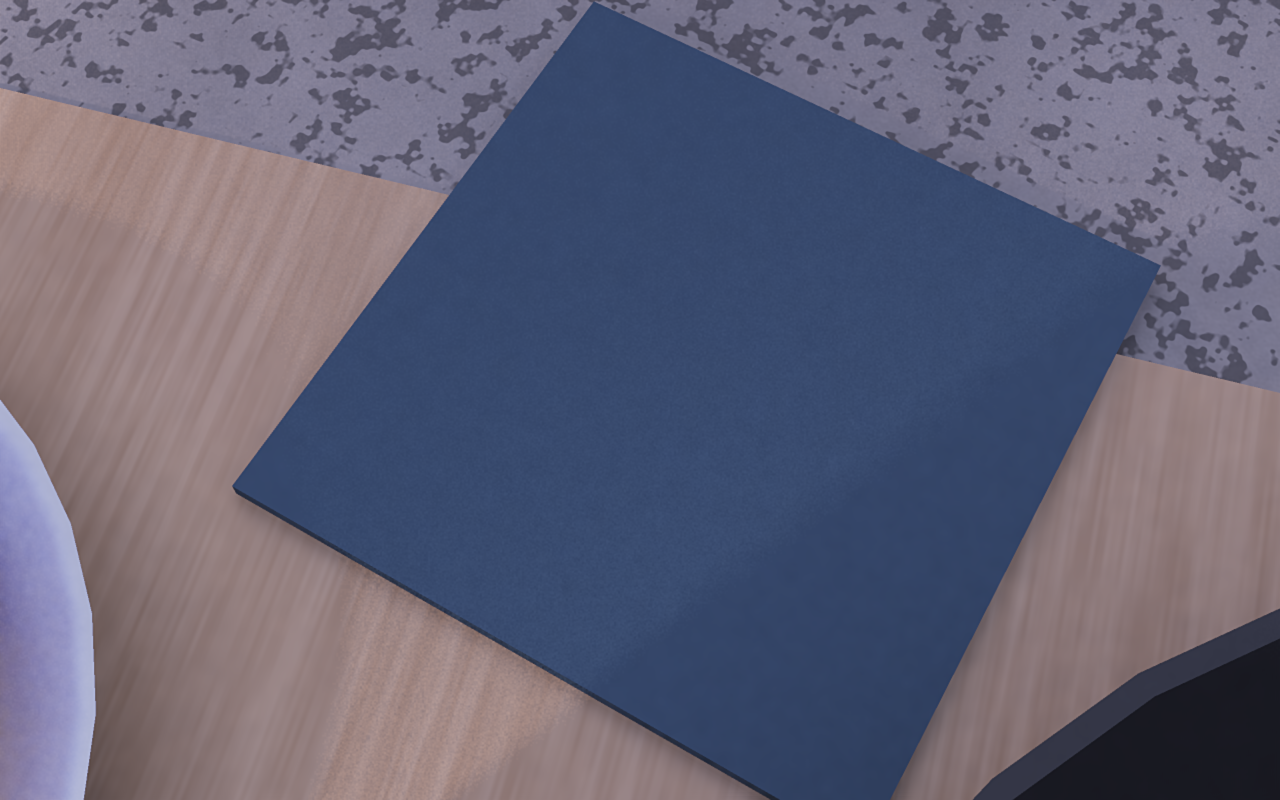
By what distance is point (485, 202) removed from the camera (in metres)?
0.256

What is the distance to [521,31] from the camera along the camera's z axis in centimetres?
27.6

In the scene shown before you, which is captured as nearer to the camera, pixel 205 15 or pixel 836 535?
pixel 836 535

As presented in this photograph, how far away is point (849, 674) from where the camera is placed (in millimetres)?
223

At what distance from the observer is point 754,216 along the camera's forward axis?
255 millimetres

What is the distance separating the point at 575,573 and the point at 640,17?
0.337ft

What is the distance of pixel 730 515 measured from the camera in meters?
0.233

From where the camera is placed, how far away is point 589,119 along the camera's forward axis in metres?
0.263

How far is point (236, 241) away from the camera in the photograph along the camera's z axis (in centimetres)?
25.6

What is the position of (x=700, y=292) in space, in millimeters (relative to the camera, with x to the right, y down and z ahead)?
(9, -17, 249)

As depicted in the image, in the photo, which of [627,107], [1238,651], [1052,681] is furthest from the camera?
[627,107]

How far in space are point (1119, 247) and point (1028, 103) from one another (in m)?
0.032

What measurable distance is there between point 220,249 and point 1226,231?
16.0cm

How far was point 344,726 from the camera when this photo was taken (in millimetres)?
222

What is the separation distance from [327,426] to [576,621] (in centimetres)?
4.8

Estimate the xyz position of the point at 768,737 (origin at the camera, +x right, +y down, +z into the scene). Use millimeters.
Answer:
(17, 46, 219)

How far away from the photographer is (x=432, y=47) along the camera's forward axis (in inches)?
10.79

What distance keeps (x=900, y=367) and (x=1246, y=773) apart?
0.078 metres

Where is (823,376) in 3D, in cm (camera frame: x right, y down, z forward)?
(2.8, -0.4, 24.3)

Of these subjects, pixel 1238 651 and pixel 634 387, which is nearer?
pixel 1238 651

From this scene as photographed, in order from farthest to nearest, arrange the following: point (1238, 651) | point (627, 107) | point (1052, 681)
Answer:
point (627, 107)
point (1052, 681)
point (1238, 651)

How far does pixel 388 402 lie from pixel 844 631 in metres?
0.075
